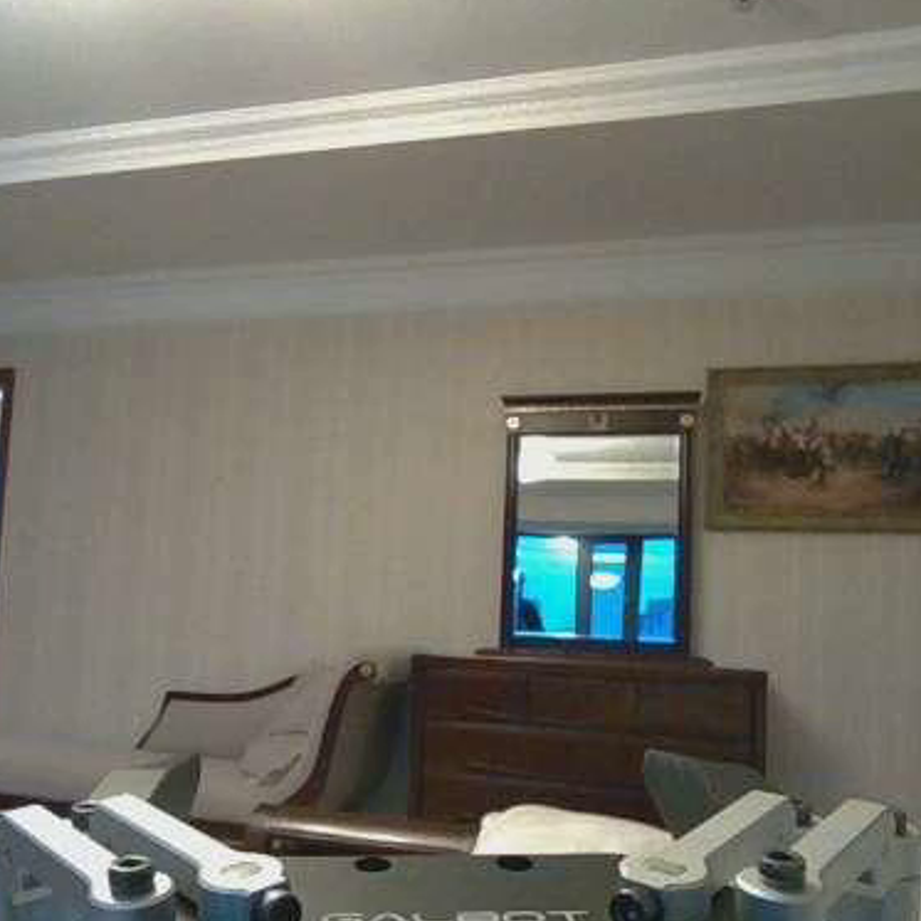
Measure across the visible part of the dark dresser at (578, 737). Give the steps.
Real size ~ 111.2 cm
Edges: (412, 736), (763, 740)
Size in the image = sqrt((763 - 412)**2 + (740 - 736)**2) = 351 px
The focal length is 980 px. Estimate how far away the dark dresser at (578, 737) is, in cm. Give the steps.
Depth = focal length * real size / size in the image = 980 * 111.2 / 351 = 310.5 cm
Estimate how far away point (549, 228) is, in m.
3.603
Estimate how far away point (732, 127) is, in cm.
284.1
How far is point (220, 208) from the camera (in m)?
3.557
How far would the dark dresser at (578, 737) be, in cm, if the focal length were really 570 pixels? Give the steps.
Depth = focal length * real size / size in the image = 570 * 111.2 / 351 = 180.6 cm
